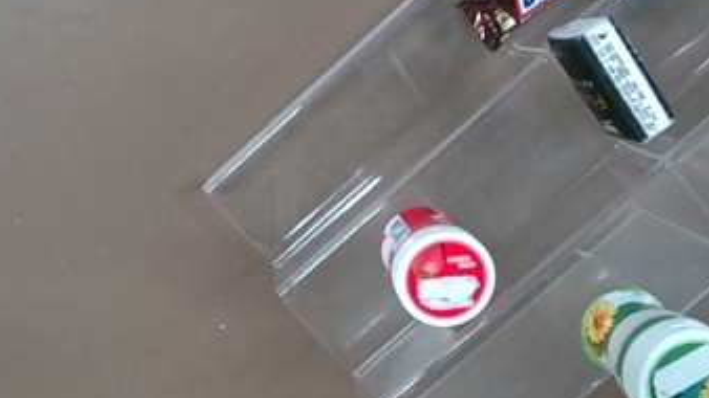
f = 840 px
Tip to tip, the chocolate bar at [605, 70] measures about 2.9 inches.
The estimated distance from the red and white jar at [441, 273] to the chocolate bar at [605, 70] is 5.4 inches.
